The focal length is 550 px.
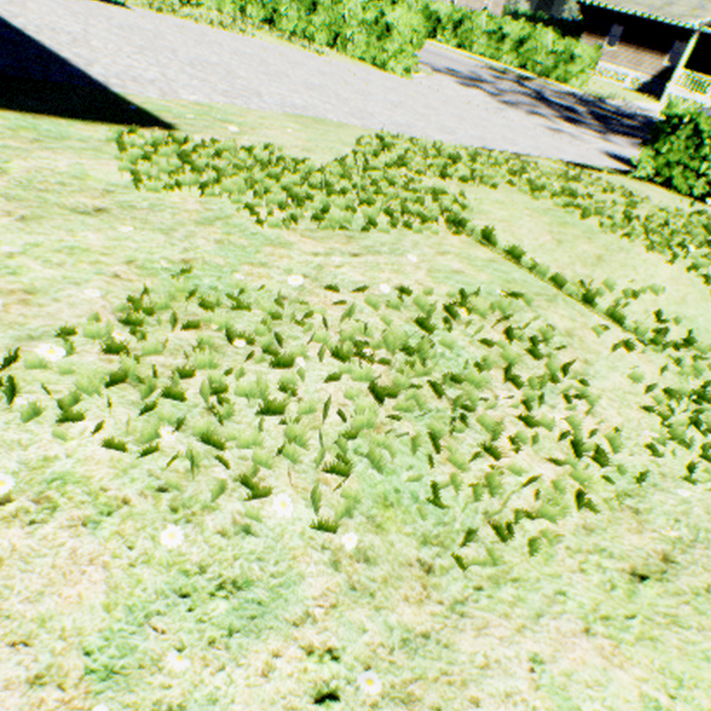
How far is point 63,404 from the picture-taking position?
186cm

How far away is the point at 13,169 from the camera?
355 cm

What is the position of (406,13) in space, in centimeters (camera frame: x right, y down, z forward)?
(176, -1213, 2124)

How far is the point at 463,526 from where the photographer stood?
93.3 inches

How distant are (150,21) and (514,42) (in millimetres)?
29462

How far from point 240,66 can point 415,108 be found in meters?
4.63

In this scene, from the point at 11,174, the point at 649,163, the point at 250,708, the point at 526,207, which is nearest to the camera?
the point at 250,708

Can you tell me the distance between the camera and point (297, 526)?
198 cm

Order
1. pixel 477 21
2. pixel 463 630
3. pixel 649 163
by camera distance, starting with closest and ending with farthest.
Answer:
pixel 463 630 < pixel 649 163 < pixel 477 21

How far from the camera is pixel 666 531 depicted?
2.65m

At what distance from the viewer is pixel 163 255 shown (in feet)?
10.2

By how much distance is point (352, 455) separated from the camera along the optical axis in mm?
2305

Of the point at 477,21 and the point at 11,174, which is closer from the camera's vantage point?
the point at 11,174

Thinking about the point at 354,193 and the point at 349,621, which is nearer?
the point at 349,621

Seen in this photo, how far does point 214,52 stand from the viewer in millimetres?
11528

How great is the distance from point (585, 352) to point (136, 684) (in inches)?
125

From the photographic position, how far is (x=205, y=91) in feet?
25.0

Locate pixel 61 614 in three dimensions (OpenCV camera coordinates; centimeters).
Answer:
(-91, 80, 160)

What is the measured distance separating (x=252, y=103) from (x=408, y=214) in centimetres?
452

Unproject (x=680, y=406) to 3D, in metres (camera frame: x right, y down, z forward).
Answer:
(2.25, 0.37, 3.93)

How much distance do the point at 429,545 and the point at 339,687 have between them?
69 centimetres

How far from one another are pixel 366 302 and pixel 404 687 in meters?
1.80

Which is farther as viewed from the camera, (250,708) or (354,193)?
(354,193)
